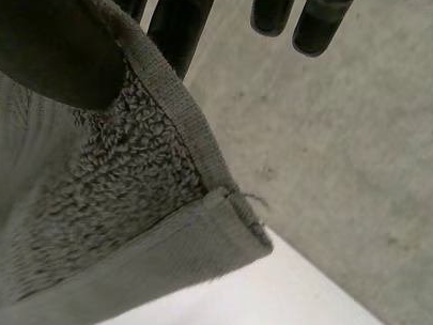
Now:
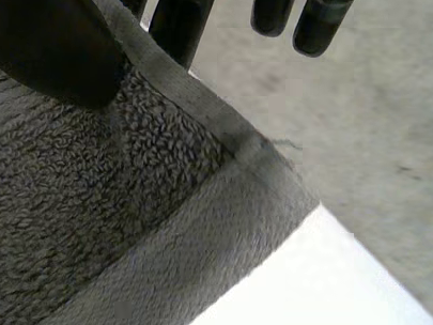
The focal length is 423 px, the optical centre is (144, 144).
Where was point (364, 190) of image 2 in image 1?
[362, 261]
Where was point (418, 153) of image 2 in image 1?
[402, 225]
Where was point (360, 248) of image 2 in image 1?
[367, 315]
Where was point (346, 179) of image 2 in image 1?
[345, 252]
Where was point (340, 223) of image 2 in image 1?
[346, 293]
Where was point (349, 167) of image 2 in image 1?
[345, 241]
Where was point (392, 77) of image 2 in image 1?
[369, 162]
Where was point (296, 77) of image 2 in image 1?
[288, 166]
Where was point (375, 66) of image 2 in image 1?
[353, 154]
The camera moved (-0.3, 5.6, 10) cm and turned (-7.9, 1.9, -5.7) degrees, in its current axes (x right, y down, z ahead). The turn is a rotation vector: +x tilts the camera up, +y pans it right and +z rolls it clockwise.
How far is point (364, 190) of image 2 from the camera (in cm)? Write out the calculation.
Same point in image 1: (362, 261)
Lens distortion: small
Without the rotation = (362, 261) rotated by (7.9, -1.9, 5.7) degrees = (329, 218)
Shift in x = 329 - 364 = -35 px
Pixels from centre = 329 - 144 = 185 px
Depth = (focal length * move right - pixels from centre * move ahead) / shift = (423 * (-0.3) - 185 * 10) / (-35) = (-126.9 - 1850) / (-35) = -1976.9 / (-35) = 56.5 cm
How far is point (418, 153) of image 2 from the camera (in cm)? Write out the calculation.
Same point in image 1: (402, 225)
Lens distortion: small
Without the rotation = (402, 225) rotated by (7.9, -1.9, 5.7) degrees = (372, 188)
Shift in x = 372 - 418 = -46 px
Pixels from centre = 372 - 144 = 228 px
Depth = (focal length * move right - pixels from centre * move ahead) / shift = (423 * (-0.3) - 228 * 10) / (-46) = (-126.9 - 2280) / (-46) = -2406.9 / (-46) = 52.3 cm
